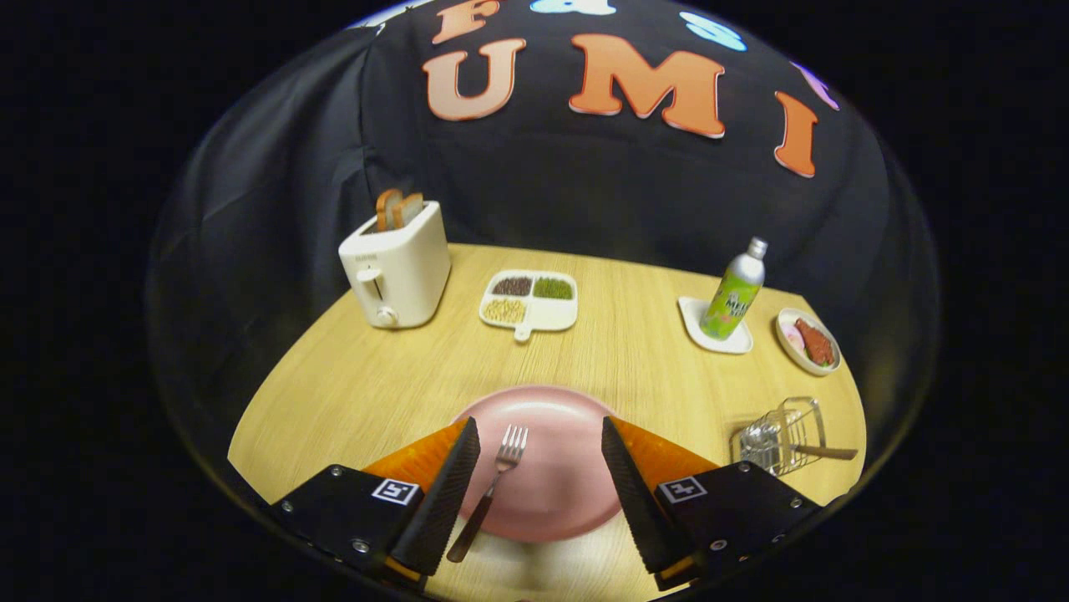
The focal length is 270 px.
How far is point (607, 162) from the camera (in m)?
0.524
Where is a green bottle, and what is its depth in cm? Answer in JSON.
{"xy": [744, 277], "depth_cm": 31.1}
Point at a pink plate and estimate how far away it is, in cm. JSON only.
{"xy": [554, 494], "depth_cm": 21.6}
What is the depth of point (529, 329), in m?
0.402
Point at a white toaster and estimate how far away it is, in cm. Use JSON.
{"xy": [395, 260], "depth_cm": 32.0}
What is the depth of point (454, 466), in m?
0.093
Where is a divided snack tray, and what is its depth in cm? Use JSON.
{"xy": [551, 314], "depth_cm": 44.0}
